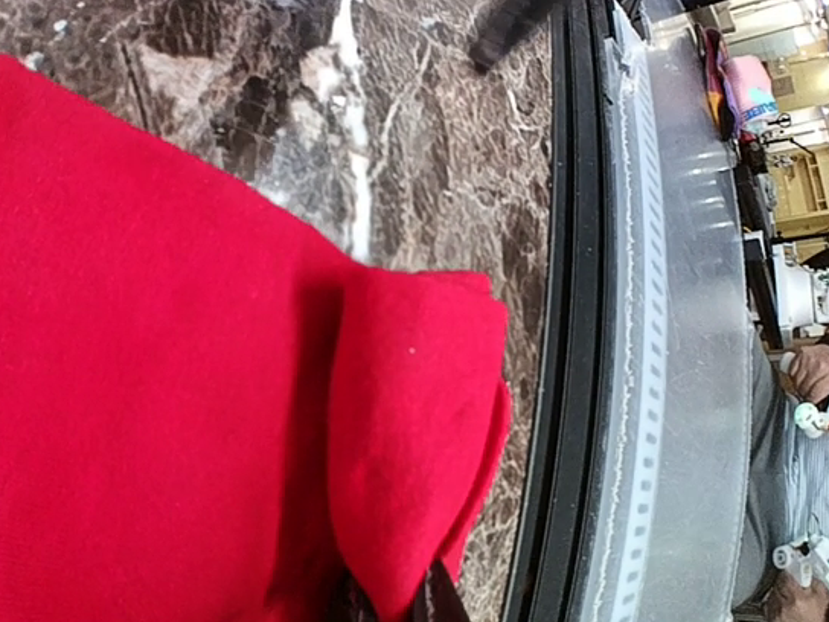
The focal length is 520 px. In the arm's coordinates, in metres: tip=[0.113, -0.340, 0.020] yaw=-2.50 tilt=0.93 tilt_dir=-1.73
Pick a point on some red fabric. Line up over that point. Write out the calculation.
Red fabric: pixel (179, 412)
Going straight down, the gripper lands at: (363, 567)
Offset right in the image: about -0.039 m
Offset up in the image: about 0.033 m
Image right, in the arm's axes = (cos(yaw), sin(yaw)) = (cos(-2.50), sin(-2.50)) = (-0.801, -0.598)
Image up, in the arm's axes = (-sin(yaw), cos(yaw)) = (0.598, -0.801)
Move = offset right * image right + offset up * image up = -0.039 * (-0.801, -0.598) + 0.033 * (0.598, -0.801) = (0.051, -0.003) m
New position = tip + move = (0.113, -0.340) + (0.051, -0.003) = (0.164, -0.343) m
Distance to move = sqrt(0.051^2 + (-0.003)^2) = 0.051 m
Lined up before moving (within 0.02 m)? 0.051 >= 0.02, so no
